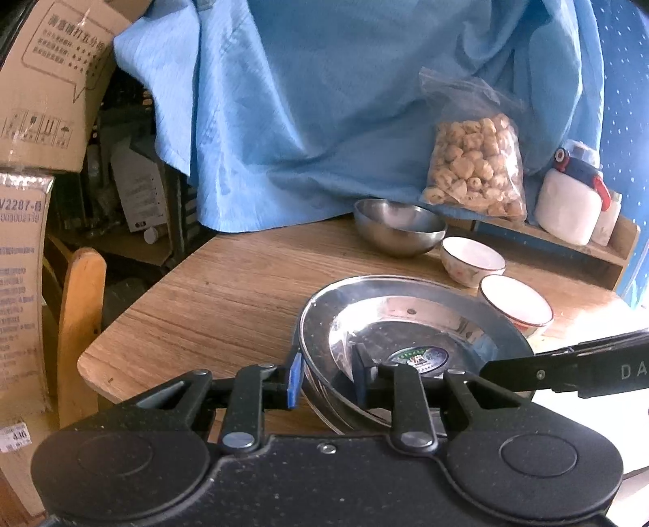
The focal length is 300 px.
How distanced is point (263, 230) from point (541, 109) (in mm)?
465

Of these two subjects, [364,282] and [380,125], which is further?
[380,125]

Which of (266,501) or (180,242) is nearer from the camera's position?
(266,501)

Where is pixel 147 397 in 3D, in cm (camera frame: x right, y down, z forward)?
(-5.3, 3.4, 7.4)

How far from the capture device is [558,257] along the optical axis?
49.2cm

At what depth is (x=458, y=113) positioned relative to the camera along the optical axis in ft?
1.171

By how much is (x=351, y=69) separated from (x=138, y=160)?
13.21 inches

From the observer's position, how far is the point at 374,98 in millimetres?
371

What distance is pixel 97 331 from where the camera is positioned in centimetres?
26.3

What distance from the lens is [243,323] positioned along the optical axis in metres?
0.247

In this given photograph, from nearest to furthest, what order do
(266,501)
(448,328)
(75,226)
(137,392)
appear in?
(266,501)
(137,392)
(448,328)
(75,226)

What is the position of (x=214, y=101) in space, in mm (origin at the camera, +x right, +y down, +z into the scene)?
(-125, -198, 276)

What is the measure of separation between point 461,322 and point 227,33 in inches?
15.37

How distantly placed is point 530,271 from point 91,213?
0.800 meters

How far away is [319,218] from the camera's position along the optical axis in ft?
1.497

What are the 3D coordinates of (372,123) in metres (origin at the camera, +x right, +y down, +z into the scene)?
(0.068, -0.245, 0.423)

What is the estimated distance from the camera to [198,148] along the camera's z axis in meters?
0.294

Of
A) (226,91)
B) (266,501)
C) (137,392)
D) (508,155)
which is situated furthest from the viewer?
(508,155)

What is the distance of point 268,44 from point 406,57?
18.6cm

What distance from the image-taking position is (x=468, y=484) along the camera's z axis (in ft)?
0.139

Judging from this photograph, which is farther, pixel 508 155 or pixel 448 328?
pixel 508 155

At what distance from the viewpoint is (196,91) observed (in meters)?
0.265

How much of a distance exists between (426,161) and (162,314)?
427 mm
